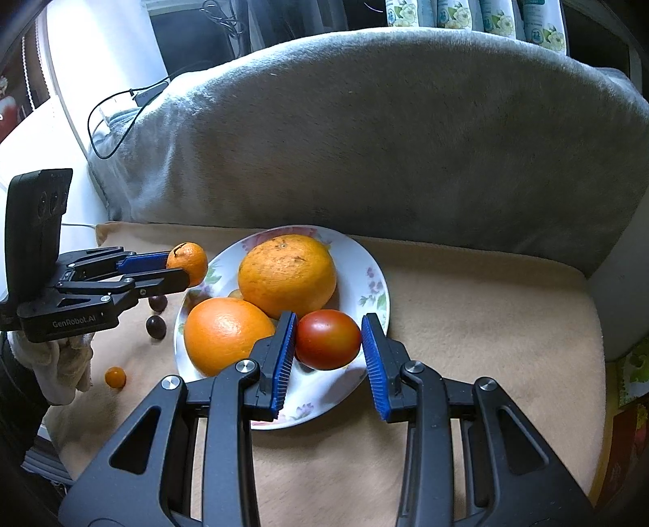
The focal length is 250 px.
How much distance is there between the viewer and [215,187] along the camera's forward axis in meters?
0.227

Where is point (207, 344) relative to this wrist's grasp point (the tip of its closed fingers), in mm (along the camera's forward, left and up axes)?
(0, 71, -15)

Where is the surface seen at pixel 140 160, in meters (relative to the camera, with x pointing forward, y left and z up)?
(0.246, 0.247, 0.129)

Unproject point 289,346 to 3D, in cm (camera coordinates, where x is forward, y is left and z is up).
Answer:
(9.6, 1.5, -3.6)

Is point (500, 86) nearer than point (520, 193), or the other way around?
point (500, 86)

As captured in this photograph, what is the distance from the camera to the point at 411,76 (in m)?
0.113

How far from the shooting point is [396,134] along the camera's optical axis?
0.481ft

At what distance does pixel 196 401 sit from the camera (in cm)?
6.3

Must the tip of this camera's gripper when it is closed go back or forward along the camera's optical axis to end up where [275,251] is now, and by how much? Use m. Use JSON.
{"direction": "forward", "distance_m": 0.043}

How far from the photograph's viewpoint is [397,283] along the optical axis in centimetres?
19.4

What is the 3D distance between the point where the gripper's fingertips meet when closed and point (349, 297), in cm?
6.2

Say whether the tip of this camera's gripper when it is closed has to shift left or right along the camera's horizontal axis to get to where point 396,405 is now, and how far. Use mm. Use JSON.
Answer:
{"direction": "right", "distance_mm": 21}

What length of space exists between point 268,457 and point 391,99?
0.250 m

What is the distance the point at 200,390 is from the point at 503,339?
19.0 centimetres

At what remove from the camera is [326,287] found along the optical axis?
173 mm

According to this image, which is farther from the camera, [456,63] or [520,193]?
[520,193]

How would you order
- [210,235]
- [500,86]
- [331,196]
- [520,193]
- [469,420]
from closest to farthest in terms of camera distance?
[469,420] → [500,86] → [520,193] → [331,196] → [210,235]

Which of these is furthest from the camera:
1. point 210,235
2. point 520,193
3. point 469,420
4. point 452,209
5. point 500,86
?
point 210,235

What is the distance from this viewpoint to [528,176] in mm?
124

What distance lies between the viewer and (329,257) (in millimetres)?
184

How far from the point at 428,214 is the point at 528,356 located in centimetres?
14.0

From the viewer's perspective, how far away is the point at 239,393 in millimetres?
65

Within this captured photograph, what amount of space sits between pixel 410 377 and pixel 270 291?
0.110 m

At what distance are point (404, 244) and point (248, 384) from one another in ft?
0.584

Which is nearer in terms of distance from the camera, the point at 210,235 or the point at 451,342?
the point at 451,342

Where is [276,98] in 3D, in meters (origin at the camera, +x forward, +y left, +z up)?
(0.151, 0.035, 0.114)

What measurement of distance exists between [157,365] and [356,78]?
299mm
